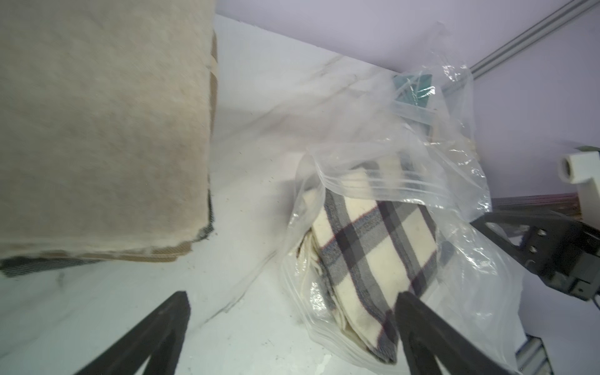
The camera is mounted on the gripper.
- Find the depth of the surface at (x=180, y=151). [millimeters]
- about 184 mm
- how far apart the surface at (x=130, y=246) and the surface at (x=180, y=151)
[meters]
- about 0.08 m
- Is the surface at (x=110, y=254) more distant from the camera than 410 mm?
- no
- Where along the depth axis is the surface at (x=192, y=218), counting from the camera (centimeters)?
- about 19 cm
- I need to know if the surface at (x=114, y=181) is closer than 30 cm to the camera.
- yes
